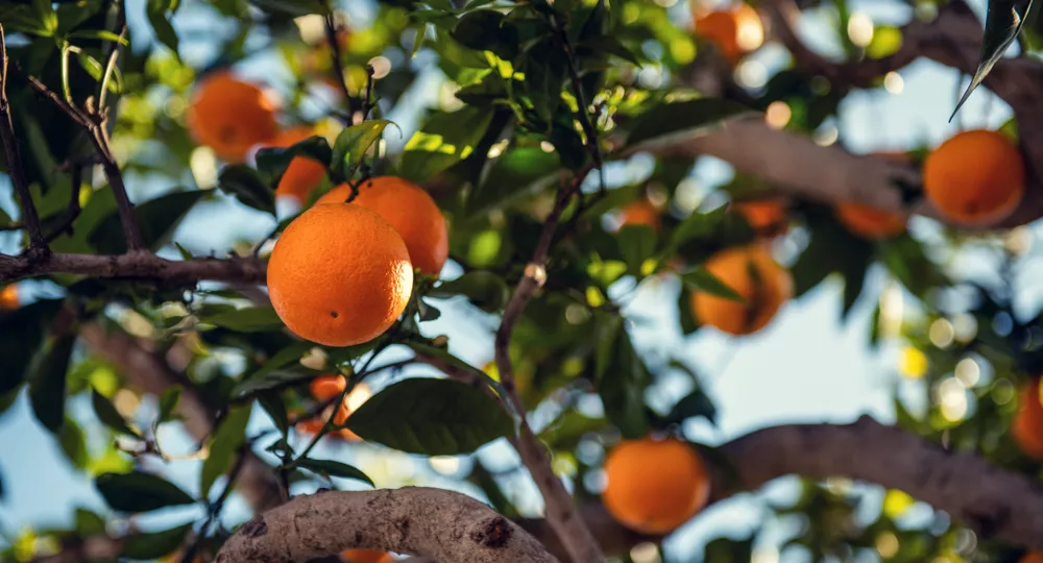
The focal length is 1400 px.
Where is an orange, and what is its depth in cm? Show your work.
Pixel: (339, 275)
Endpoints: (268, 288), (408, 263)
Size in the image = sqrt((408 - 268)**2 + (288 - 263)**2) = 142 px
True size ~ 6.7 cm
Depth = focal length * true size / size in the image = 1400 * 6.7 / 142 = 66.1 cm
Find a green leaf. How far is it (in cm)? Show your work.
Pixel: (432, 418)
Endpoints: (348, 418), (511, 420)
Size in the image = sqrt((511 - 348)**2 + (420 - 418)**2) = 163 px
True size ~ 8.9 cm
Depth = focal length * true size / size in the image = 1400 * 8.9 / 163 = 76.4 cm
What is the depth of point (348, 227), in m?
0.668
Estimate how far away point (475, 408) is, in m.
0.771
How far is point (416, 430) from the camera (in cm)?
76.0
